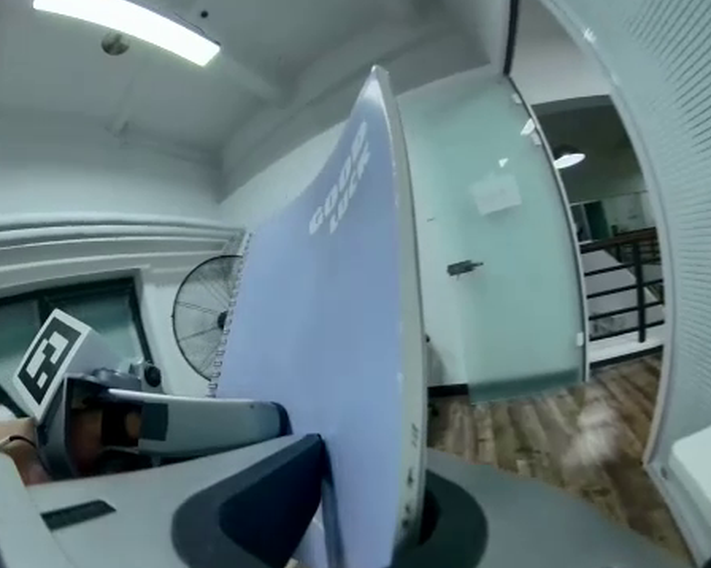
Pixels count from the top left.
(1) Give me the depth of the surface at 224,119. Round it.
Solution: 234 centimeters
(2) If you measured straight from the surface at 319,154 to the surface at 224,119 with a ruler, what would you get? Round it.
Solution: 140 centimeters
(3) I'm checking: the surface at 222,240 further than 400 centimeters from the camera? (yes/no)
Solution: no
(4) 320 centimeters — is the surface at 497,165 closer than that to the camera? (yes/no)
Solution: yes
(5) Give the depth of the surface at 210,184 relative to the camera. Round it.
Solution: 258 centimeters
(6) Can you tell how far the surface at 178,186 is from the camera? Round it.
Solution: 219 centimeters
